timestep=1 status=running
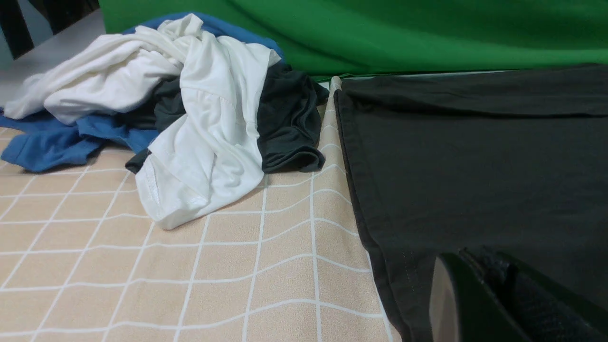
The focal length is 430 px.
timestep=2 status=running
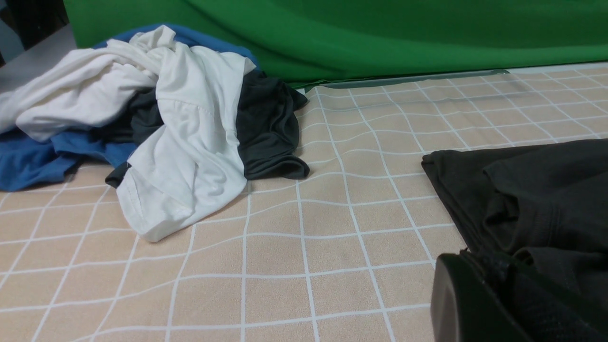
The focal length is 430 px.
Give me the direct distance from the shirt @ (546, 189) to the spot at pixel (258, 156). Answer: 0.265 meters
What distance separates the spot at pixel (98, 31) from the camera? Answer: 0.612 meters
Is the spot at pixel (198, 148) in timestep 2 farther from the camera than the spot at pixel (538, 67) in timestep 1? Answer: no
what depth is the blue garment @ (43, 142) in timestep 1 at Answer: 0.453 meters
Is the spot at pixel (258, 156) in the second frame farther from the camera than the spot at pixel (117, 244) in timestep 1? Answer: yes
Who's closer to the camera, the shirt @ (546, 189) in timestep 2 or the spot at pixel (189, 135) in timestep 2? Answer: the shirt @ (546, 189) in timestep 2
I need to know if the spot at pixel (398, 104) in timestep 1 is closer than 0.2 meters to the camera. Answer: no
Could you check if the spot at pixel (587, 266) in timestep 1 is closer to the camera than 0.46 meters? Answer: yes
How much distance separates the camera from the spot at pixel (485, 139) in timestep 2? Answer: 0.467 meters
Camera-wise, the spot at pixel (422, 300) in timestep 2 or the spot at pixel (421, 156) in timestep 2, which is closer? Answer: the spot at pixel (422, 300) in timestep 2
